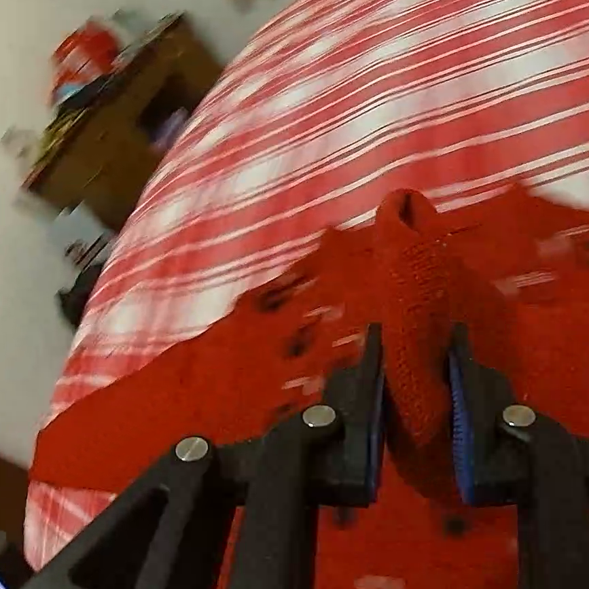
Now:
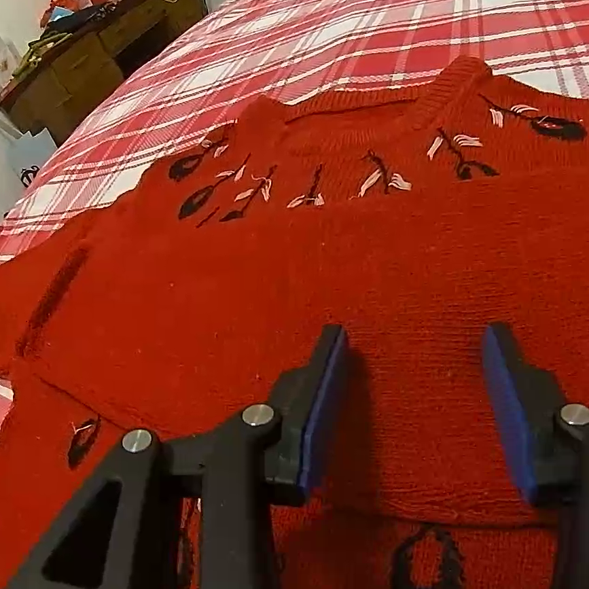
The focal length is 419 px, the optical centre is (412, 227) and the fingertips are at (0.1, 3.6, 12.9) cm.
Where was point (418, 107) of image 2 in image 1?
[485, 235]
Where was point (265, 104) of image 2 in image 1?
[337, 233]
